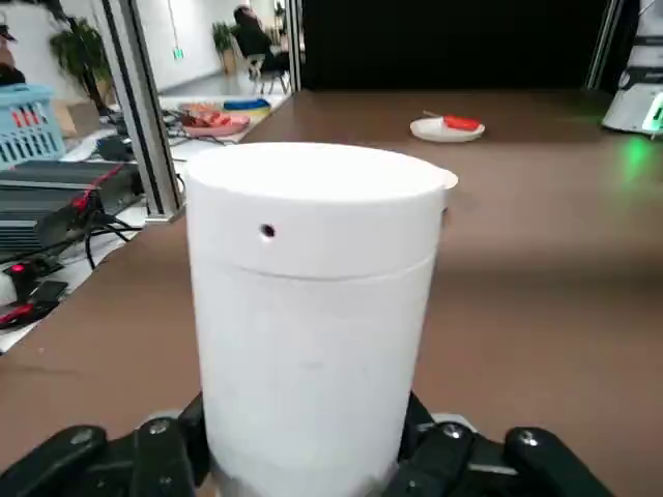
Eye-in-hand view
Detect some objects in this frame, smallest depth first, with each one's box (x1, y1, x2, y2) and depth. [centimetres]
blue plastic basket: [0, 85, 65, 170], 89.9 cm
white plate: [410, 117, 485, 143], 101.5 cm
red pepper: [443, 116, 481, 131], 103.3 cm
cardboard box: [53, 99, 100, 138], 112.4 cm
pink plate: [183, 115, 251, 137], 115.4 cm
blue object: [224, 98, 270, 111], 136.3 cm

